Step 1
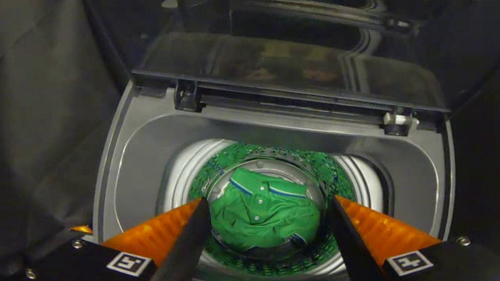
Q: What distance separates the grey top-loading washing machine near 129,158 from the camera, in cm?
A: Around 26.3cm
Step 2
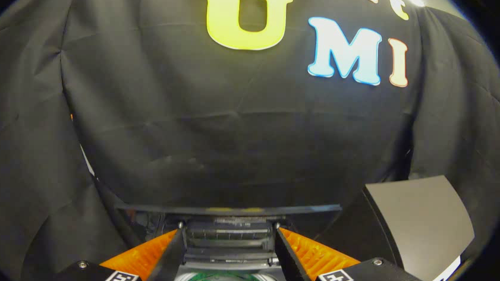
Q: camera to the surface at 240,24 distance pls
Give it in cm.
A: Around 58.2cm
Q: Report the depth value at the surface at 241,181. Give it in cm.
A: Around 86.8cm
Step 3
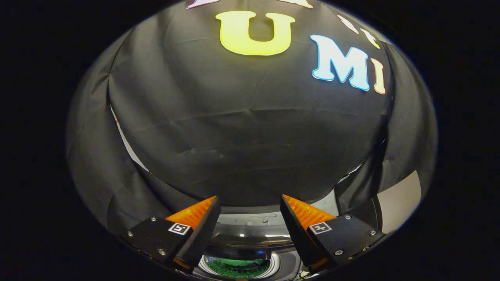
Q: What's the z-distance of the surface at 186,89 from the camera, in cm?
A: Around 40.8cm
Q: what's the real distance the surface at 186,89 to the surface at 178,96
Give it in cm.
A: Around 4.7cm
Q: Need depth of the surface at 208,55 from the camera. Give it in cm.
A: Around 34.8cm
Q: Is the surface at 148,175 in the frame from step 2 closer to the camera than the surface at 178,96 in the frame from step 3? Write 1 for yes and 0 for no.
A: 0
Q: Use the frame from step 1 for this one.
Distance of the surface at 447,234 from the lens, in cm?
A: Around 21.6cm
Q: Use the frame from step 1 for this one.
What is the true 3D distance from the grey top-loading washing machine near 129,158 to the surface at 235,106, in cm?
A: Around 13.8cm
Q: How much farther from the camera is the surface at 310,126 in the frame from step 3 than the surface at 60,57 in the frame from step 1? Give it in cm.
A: 16.2cm
